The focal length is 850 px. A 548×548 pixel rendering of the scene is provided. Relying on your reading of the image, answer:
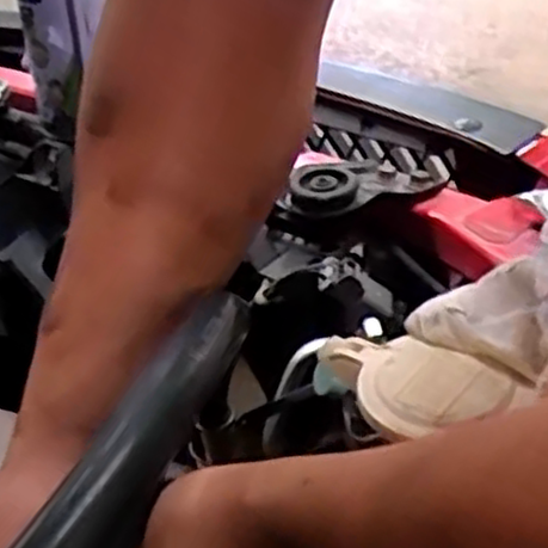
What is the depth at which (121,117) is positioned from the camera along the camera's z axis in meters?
0.35

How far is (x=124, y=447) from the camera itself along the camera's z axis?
25.6 cm

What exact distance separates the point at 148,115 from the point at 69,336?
0.313 ft

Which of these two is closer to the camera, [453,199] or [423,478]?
[423,478]

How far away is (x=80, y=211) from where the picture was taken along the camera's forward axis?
35.5 cm

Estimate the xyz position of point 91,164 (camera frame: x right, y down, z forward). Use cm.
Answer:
(-7.6, -4.5, 35.5)

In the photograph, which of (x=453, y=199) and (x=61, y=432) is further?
(x=453, y=199)

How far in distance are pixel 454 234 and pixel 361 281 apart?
61 millimetres

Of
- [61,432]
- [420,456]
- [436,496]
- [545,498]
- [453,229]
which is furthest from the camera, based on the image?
[453,229]

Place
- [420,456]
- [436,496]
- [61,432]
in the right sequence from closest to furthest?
[436,496]
[420,456]
[61,432]

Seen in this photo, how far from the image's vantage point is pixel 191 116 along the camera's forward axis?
35.5 centimetres

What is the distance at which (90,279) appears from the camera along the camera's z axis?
1.129ft

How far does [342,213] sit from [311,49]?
0.16 m

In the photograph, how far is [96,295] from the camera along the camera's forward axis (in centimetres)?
34.1

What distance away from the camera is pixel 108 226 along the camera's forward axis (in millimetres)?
347

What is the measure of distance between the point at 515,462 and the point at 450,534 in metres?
0.02

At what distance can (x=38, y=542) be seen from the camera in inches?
9.15

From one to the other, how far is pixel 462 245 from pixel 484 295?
19.8cm

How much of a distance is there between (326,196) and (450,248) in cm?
8.0

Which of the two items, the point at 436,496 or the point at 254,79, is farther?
the point at 254,79

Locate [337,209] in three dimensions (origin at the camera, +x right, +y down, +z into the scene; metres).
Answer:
(0.038, -0.038, 0.521)

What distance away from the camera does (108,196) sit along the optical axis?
1.140 feet

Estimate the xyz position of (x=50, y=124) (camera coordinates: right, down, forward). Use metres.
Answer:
(-0.167, -0.110, 0.641)
